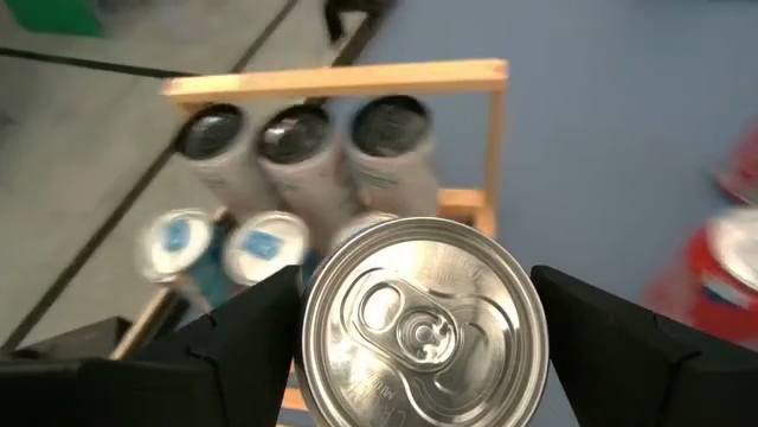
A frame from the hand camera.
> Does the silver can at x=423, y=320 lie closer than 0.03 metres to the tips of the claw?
yes
